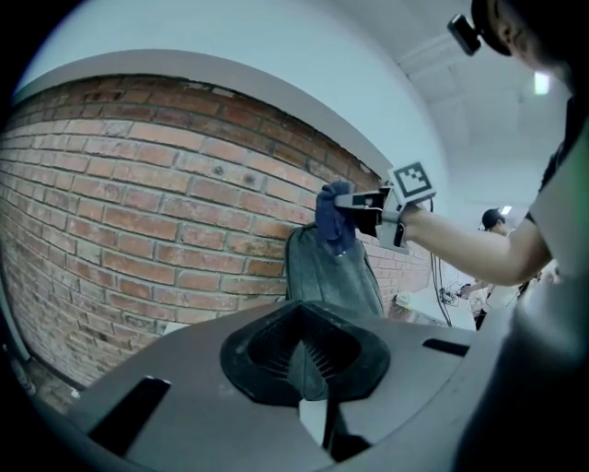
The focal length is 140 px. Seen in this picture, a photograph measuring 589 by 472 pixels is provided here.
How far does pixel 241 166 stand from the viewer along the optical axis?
0.338 m

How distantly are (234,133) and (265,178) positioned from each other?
0.158 metres

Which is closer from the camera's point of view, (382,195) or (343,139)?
(382,195)

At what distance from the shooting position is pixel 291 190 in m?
0.412

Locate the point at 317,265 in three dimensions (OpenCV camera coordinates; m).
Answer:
(0.049, 0.073, 0.318)

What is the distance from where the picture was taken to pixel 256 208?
36.9 centimetres

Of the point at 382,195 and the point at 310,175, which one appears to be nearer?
the point at 382,195

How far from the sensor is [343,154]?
493 millimetres

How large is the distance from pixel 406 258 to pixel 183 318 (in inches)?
50.55

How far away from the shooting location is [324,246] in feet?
1.206

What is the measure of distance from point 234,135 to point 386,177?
0.621m

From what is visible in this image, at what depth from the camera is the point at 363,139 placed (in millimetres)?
366

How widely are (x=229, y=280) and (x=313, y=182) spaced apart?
39.5cm

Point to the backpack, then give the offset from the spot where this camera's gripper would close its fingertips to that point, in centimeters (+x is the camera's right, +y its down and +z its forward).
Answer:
[332, 282], offset (7.2, 5.5, 18.5)

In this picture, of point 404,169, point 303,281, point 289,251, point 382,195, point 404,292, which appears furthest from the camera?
point 404,292

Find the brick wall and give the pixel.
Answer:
(139,203)

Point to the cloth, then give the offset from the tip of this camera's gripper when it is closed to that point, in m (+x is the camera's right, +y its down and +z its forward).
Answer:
(332, 217), offset (0.073, -0.092, 0.196)

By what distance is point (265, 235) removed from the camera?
38.7 centimetres

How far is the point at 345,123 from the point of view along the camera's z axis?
32.6 cm

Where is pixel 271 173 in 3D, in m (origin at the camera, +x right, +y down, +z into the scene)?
(-0.074, -0.174, 0.377)
